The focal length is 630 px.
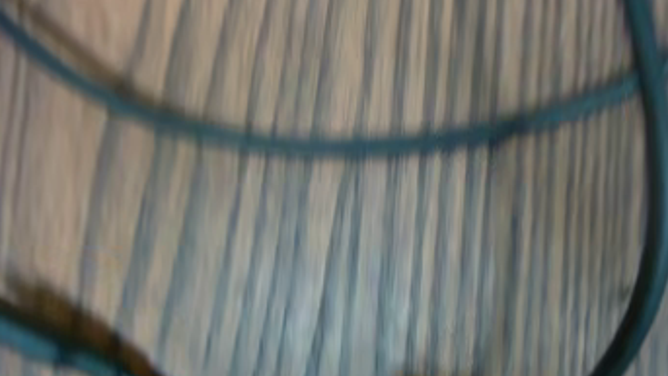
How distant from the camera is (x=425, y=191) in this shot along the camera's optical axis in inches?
4.87

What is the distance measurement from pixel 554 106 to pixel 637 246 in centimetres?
3.0

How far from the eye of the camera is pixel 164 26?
14.4cm

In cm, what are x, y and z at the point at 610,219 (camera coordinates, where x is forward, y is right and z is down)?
(11.4, 5.1, 0.6)

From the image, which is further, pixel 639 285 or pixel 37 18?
pixel 37 18

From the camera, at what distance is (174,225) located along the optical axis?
13.6 centimetres

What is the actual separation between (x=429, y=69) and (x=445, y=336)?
5.3 centimetres

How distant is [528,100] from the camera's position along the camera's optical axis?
0.398ft

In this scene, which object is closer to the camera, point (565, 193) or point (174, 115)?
point (565, 193)

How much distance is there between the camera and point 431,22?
0.129 meters

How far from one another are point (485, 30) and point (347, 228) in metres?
0.048

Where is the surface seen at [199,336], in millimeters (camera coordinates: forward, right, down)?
(131, -28, 31)

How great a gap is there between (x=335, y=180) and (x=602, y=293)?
0.182 ft

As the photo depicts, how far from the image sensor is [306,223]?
12.9 cm

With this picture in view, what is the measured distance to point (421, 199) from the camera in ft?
0.406

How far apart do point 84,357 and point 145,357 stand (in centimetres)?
1.2

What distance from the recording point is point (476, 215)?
12.0cm

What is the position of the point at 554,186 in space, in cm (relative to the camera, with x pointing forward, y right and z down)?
(11.7, 4.2, 0.0)

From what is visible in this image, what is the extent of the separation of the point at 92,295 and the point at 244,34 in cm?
6.5

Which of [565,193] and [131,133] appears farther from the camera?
[131,133]

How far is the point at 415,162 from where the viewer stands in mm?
125
